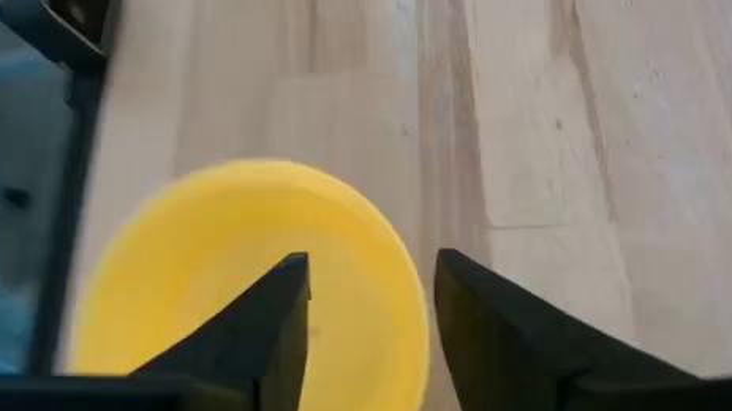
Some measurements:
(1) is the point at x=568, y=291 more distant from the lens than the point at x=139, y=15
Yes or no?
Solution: no
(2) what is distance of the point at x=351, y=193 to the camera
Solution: The depth is 6.8 in.
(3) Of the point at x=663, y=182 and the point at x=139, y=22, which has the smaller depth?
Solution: I'd say the point at x=663, y=182.
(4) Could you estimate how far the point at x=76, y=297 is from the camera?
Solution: 8.7 in from the camera.
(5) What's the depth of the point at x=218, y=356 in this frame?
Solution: Roughly 2.4 in from the viewpoint.
